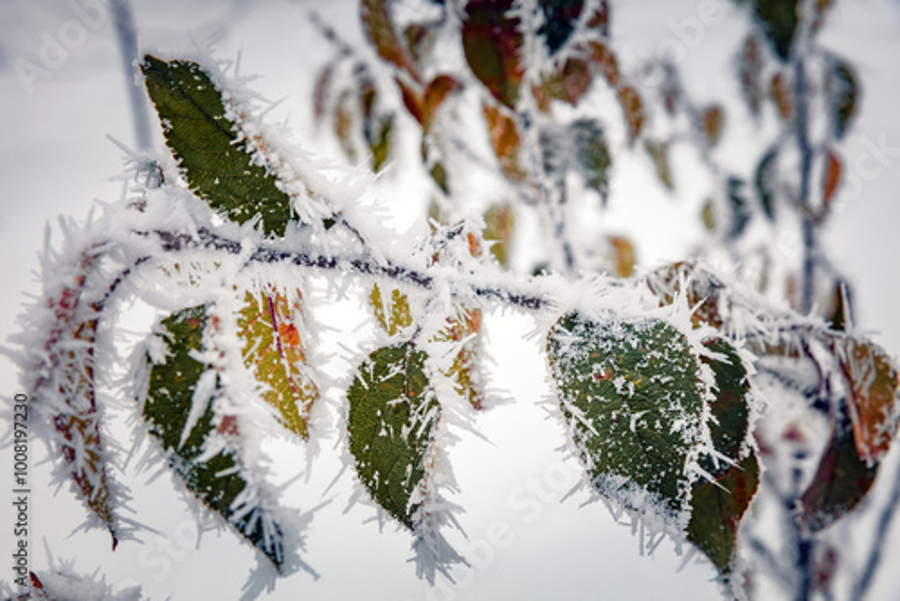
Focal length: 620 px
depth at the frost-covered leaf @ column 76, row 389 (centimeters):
11.3
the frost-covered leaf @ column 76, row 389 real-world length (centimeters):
5.0
